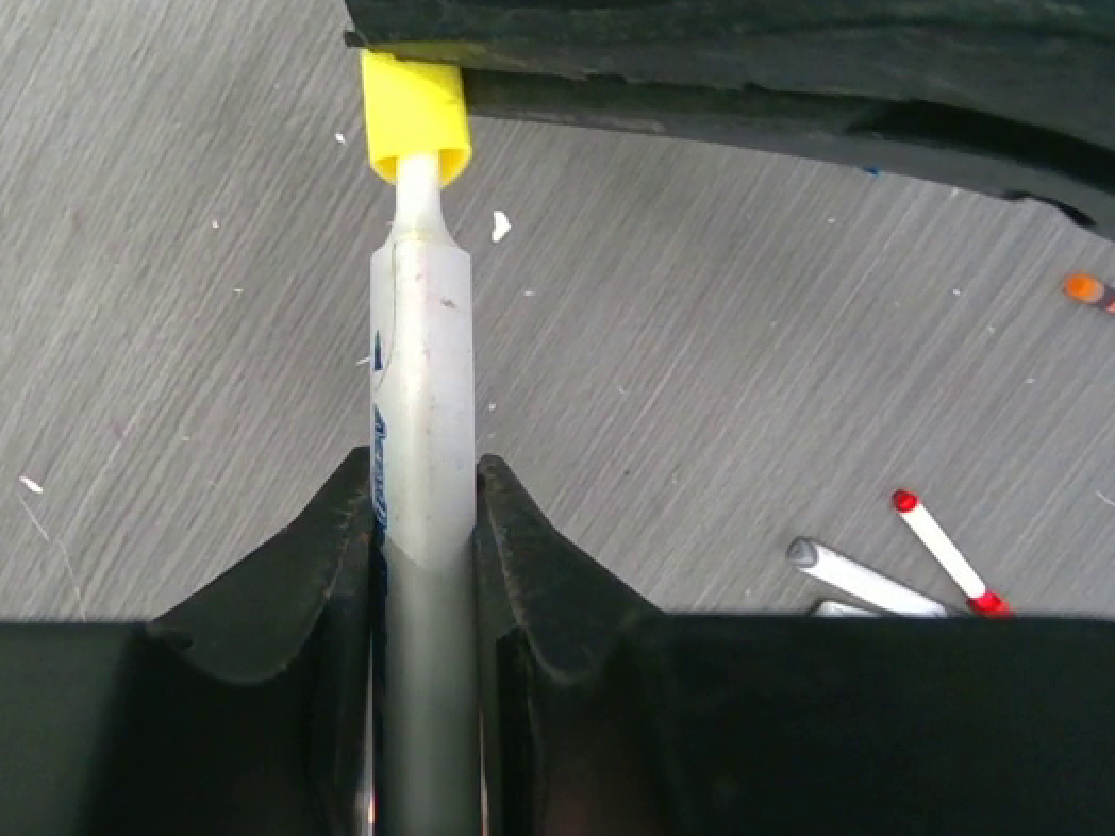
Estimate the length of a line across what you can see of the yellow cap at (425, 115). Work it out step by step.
Actual size ≈ 1.2 cm
Edge pixels: (367, 120), (465, 113)
Size in the image = sqrt((465 - 367)^2 + (120 - 113)^2) = 98 px
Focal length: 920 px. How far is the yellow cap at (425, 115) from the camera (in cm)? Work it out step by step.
Depth = focal length * actual size / size in the image = 920 * 1.2 / 98 = 11.3 cm
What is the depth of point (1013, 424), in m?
0.402
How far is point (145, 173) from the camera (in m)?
0.291
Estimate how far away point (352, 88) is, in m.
0.296
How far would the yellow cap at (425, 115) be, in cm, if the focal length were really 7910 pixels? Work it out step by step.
Depth = focal length * actual size / size in the image = 7910 * 1.2 / 98 = 96.9 cm
